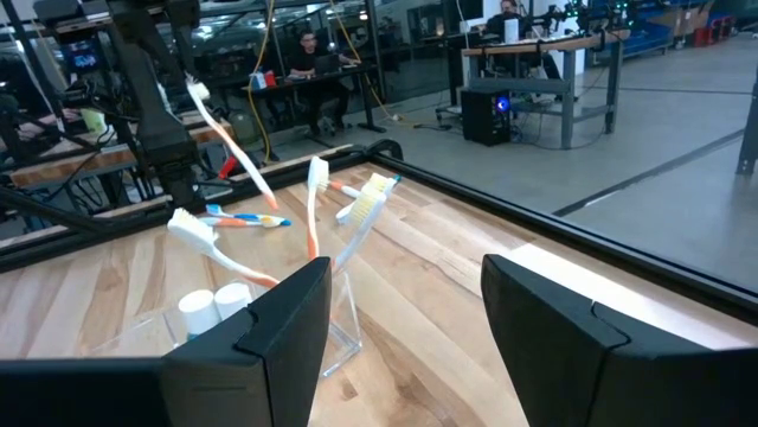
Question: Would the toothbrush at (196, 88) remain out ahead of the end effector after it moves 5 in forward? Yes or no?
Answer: yes

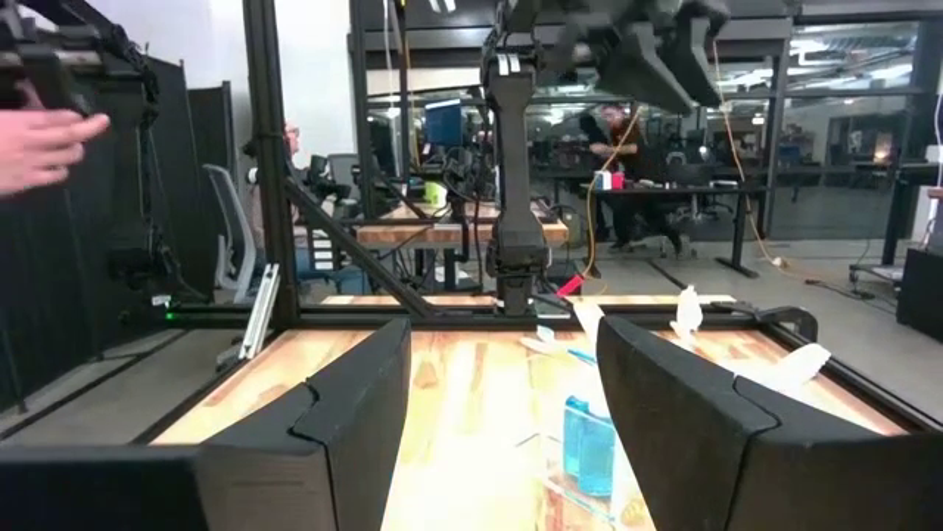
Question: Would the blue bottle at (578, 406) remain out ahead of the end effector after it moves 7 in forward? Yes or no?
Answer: yes

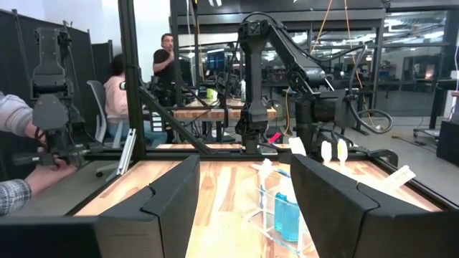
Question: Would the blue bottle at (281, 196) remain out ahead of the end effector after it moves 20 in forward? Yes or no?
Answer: no

